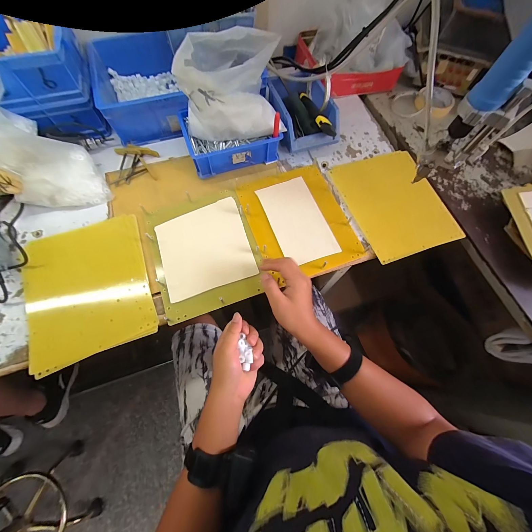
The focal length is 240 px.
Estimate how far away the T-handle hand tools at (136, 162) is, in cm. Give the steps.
Endpoints: (109, 183), (158, 153)
Real size ≈ 12.8 cm
Size in pixels = √((158 - 109)² + (183 - 153)²) = 57 px
Distance = focal length × real size / size in pixels = 240 × 12.8 / 57 = 53.9 cm
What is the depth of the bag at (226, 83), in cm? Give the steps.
Endpoints: (226, 29), (225, 140)
Real size ≈ 21.4 cm
Size in pixels = √((226 - 225)² + (140 - 29)²) = 111 px
Distance = focal length × real size / size in pixels = 240 × 21.4 / 111 = 46.3 cm
